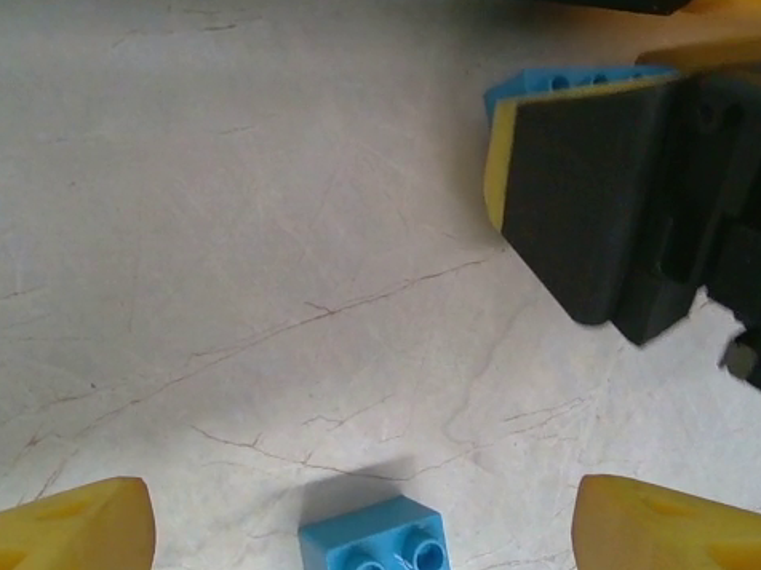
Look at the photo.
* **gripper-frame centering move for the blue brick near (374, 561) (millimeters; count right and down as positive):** 3, 49
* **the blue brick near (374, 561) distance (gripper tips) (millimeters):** 58
